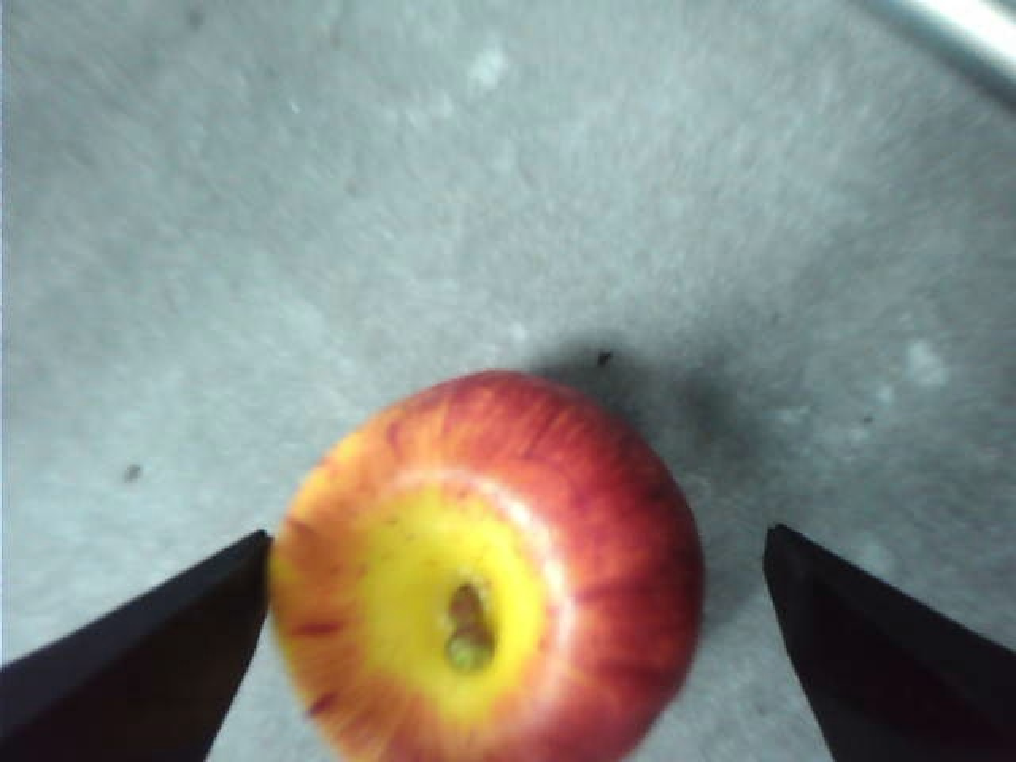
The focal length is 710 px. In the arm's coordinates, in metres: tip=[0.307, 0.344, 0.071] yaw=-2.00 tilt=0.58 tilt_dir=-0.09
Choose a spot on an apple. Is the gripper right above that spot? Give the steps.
Apple: at (489, 591)
Going straight down, the gripper lands at: (526, 550)
Offset right in the picture ≈ -0.001 m
Offset up in the picture ≈ -0.004 m
Picture right, in the arm's axes = (cos(yaw), sin(yaw)) = (cos(-2.00), sin(-2.00)) = (-0.416, -0.909)
Picture up, in the arm's axes = (-sin(yaw), cos(yaw)) = (0.909, -0.416)
Move = offset right · picture right + offset up · picture up = -0.001 · (-0.416, -0.909) + (-0.004) · (0.909, -0.416) = (-0.003, 0.003) m
Target = tip + move = (0.307, 0.344) + (-0.003, 0.003) = (0.304, 0.347) m
Distance to move = √((-0.003)² + 0.003²) = 0.004 m
Lined up (within 0.02 m)? 0.004 < 0.02, so yes
